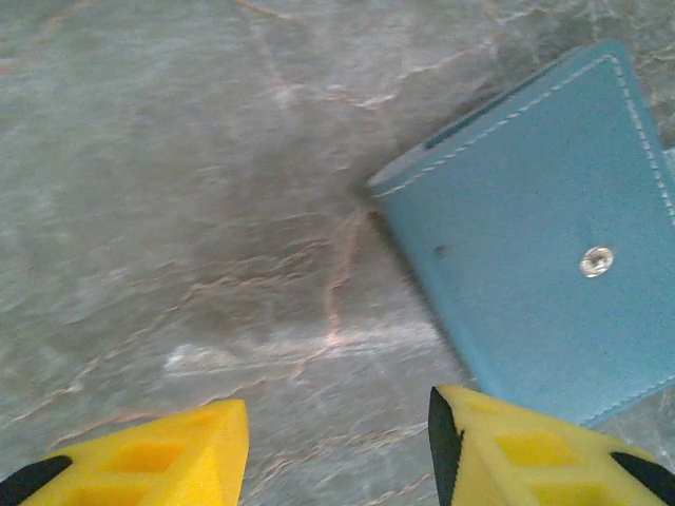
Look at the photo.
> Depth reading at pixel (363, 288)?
Close to 13.3 centimeters.
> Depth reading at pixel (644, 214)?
Close to 11.1 centimeters.
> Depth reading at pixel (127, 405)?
Close to 13.1 centimeters.
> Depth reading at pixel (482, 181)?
Close to 10.6 centimeters.
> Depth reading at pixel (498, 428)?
Close to 7.0 centimeters.
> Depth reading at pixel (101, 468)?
Close to 6.4 centimeters.
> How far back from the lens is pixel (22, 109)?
Approximately 10.9 centimeters.
